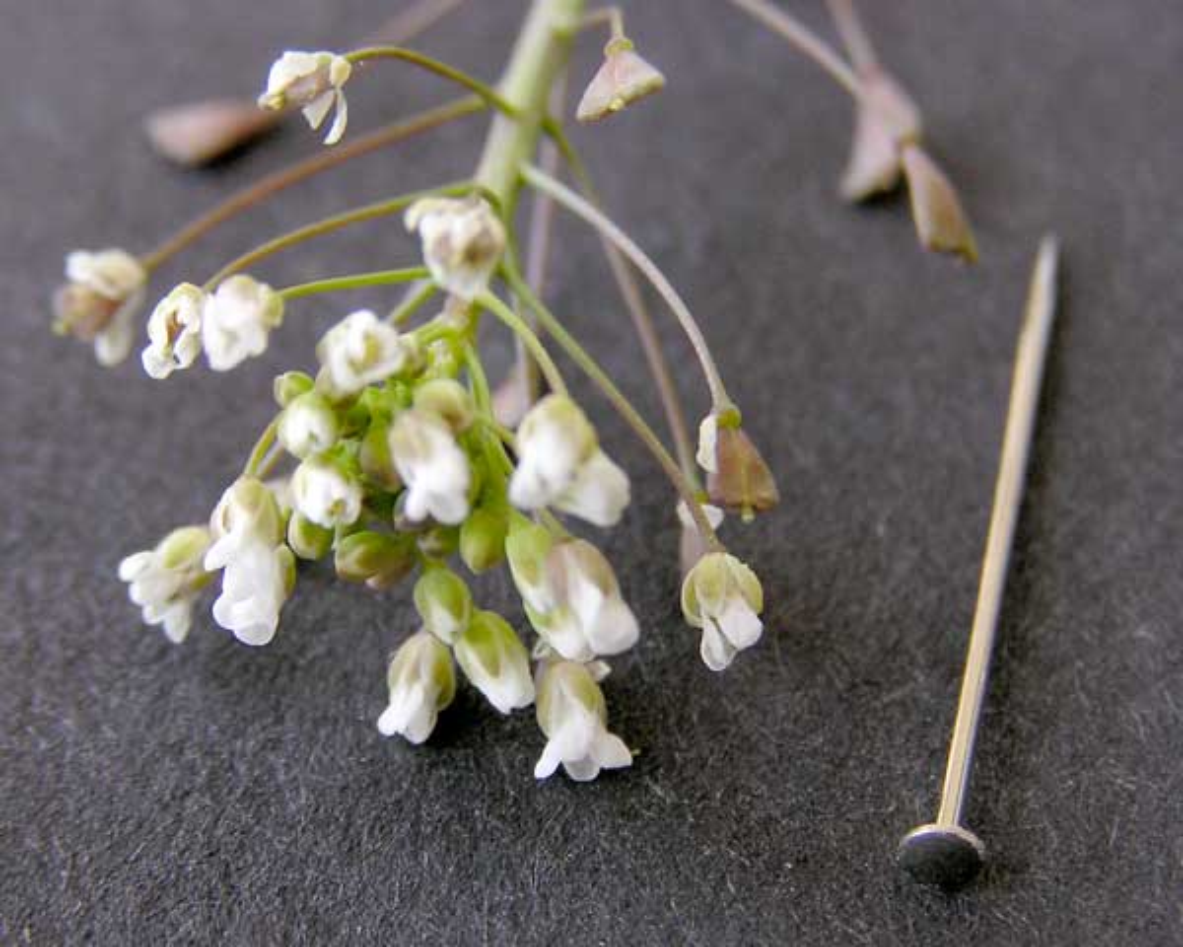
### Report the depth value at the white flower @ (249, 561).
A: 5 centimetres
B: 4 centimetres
A

